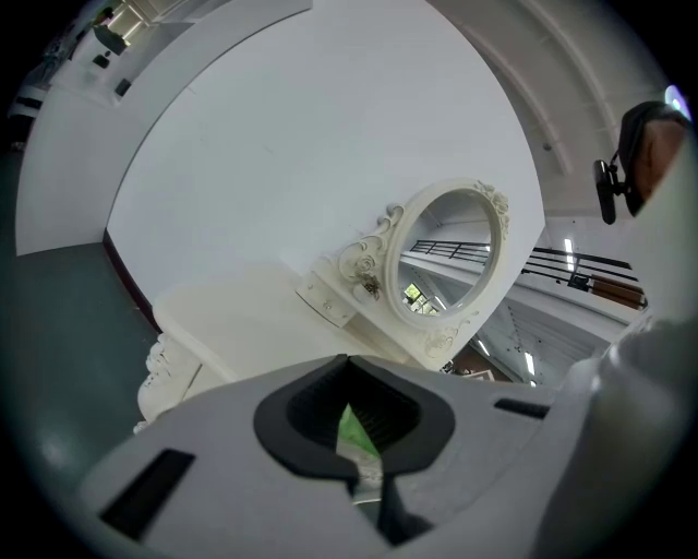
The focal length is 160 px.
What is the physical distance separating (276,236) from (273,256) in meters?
0.070

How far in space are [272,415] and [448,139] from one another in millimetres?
881

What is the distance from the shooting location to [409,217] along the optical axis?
52.6cm

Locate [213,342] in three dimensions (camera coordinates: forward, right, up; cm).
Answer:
(14.6, -15.4, -7.4)

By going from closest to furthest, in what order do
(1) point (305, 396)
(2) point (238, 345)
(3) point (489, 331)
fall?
(1) point (305, 396) < (2) point (238, 345) < (3) point (489, 331)

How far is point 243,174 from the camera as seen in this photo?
46.5 cm

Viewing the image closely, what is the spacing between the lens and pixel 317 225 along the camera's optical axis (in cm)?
54.5

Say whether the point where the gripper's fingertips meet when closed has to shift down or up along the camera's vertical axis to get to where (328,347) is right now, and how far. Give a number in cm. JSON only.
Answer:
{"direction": "down", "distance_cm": 10.3}

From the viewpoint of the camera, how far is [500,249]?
60.3cm

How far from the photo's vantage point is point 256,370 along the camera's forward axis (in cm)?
16.6

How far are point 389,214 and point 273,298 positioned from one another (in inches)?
18.12

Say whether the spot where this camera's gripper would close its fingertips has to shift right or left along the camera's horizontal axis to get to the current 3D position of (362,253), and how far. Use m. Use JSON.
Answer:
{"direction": "right", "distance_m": 0.034}

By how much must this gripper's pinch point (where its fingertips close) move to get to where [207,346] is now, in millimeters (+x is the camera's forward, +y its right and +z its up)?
(27, -162, -22)

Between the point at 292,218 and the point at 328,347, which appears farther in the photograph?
the point at 292,218

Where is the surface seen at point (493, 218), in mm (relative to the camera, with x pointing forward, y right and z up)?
(592, 659, 265)

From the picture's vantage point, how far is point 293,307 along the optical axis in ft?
1.208

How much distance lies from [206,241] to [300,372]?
2.204 ft

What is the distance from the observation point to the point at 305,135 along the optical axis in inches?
18.14

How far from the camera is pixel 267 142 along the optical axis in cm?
45.1

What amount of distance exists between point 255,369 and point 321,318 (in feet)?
0.899

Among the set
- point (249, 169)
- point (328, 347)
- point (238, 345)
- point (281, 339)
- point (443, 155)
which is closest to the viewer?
point (238, 345)

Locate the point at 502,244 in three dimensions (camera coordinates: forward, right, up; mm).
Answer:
(596, 706, 151)

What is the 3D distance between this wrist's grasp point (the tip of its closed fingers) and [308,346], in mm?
213

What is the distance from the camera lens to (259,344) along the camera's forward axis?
0.202 m

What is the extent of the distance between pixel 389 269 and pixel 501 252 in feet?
1.892

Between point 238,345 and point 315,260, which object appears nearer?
point 238,345
